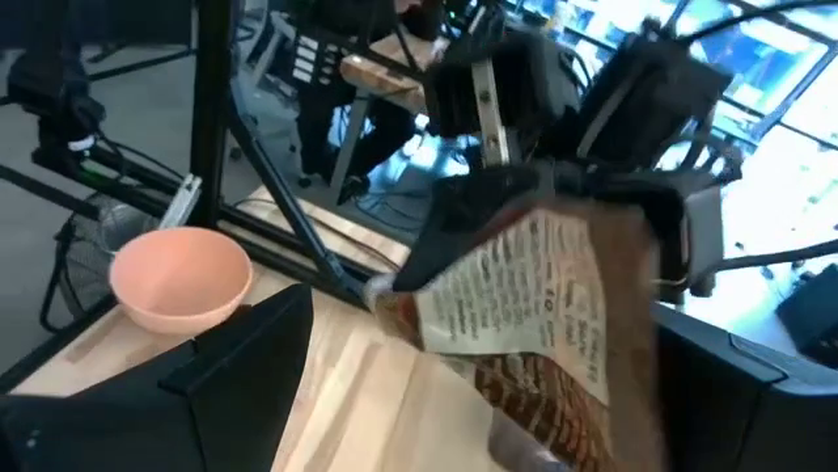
- In your own frame, how far and which ways do you need to move to touch the food packet at (530, 314)? No need to be exact.
- right 2 cm; down 0 cm; back 0 cm
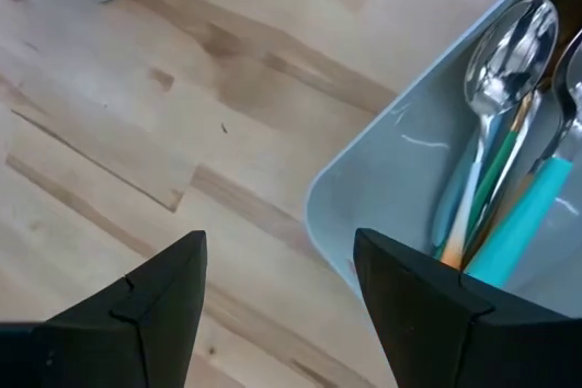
- In your own frame, how far and which ways do you need to move to touch the metal spoon at (511, 57)? No need to be exact.
- right 11 cm; up 6 cm; forward 9 cm
